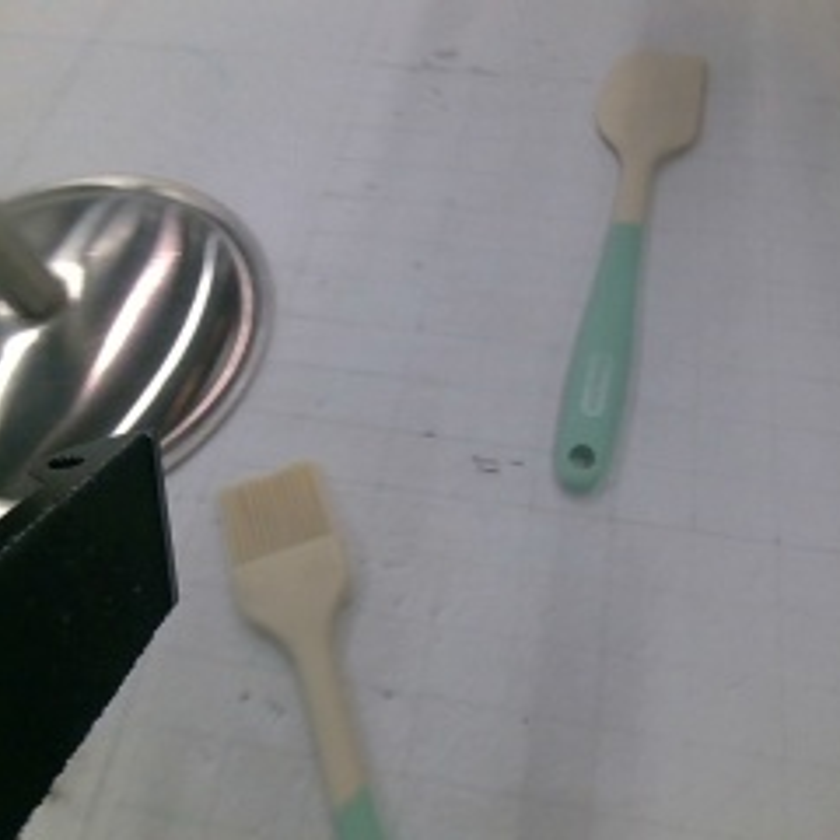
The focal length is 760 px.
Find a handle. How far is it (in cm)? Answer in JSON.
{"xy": [596, 393], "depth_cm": 24.3}
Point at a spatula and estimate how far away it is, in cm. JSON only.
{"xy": [652, 96], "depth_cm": 31.5}
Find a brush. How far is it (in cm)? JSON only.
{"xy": [292, 568], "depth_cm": 21.6}
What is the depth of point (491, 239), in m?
0.281
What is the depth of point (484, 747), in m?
0.198
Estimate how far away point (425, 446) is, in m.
0.241
